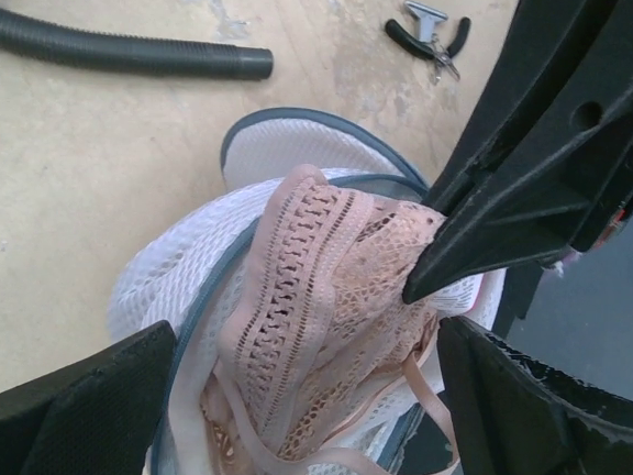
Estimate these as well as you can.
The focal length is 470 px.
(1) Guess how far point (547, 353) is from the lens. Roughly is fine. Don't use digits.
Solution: four hundred fifty-nine millimetres
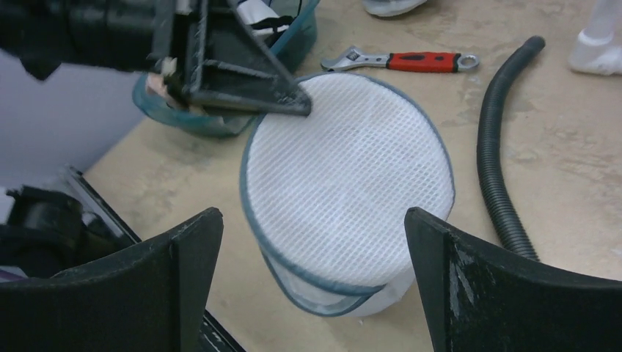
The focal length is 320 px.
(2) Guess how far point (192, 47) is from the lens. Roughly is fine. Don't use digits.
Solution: two hundred four millimetres
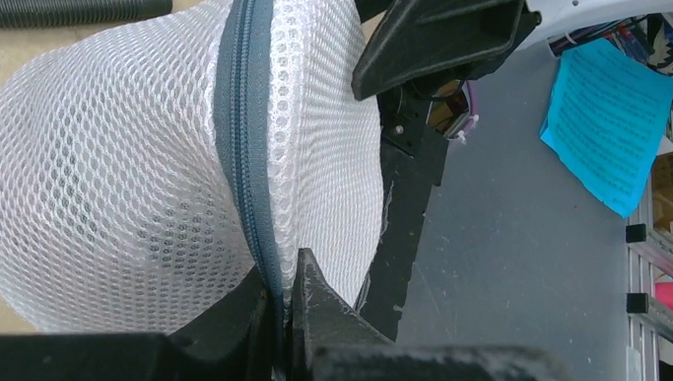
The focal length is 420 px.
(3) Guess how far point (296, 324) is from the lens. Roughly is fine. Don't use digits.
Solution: eighty-four millimetres
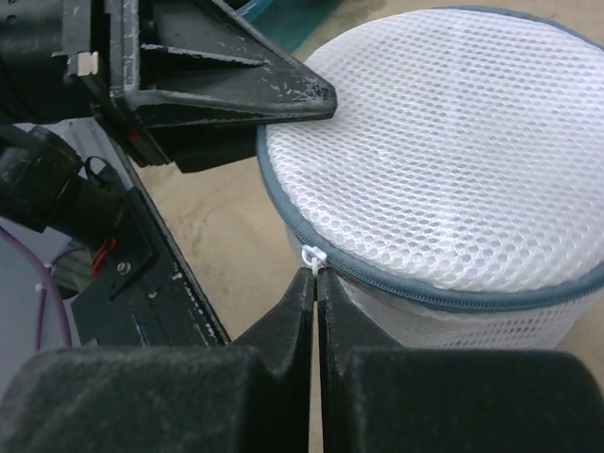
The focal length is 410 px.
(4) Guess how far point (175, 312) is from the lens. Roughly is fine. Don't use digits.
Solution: three hundred seventy-six millimetres
